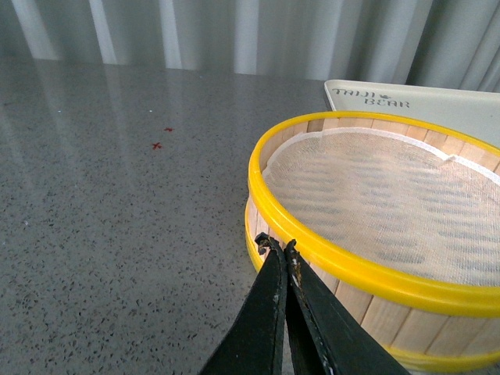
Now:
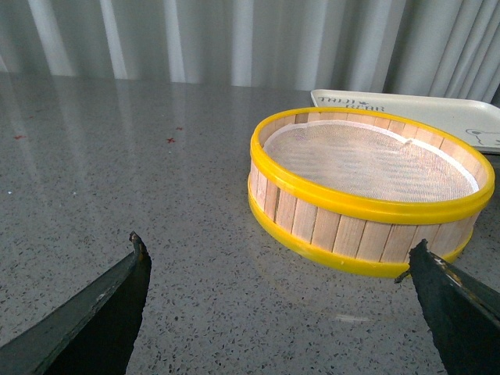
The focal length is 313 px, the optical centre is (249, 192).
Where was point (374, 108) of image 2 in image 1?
[398, 103]
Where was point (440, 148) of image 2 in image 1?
[494, 171]
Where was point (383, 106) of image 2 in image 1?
[408, 101]
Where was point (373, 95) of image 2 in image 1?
[397, 87]
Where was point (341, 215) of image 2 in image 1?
[373, 296]
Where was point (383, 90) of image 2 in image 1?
[407, 78]
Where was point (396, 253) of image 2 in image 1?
[451, 346]
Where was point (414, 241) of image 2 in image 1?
[480, 334]
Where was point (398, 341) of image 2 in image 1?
out of view
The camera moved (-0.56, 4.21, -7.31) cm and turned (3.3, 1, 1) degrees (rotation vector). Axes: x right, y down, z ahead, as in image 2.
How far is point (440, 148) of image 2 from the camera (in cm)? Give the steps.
In image 1: (494, 171)
Lens distortion: small
Corrected for the turn = (494, 171) rotated by (-3.3, -1, -1) degrees = (484, 185)
Disparity in x = 484 - 440 = 44 px
Pixels from centre = 484 - 249 = 235 px
Depth = (focal length * move right - pixels from centre * move ahead) / disparity = (313 * (-0.56) - 235 * (-7.31)) / 44 = (-175.28 - (-1717.85)) / 44 = 1542.57 / 44 = 35.1 cm
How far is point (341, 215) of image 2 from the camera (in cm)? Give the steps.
In image 1: (373, 296)
Lens distortion: small
Corrected for the turn = (373, 296) rotated by (-3.3, -1, -1) degrees = (371, 313)
Disparity in y = 313 - 215 = 98 px
Pixels from centre = 313 - 192 = 121 px
Depth = (focal length * move down - pixels from centre * move ahead) / disparity = (313 * 4.21 - 121 * (-7.31)) / 98 = (1317.73 - (-884.51)) / 98 = 2202.24 / 98 = 22.5 cm
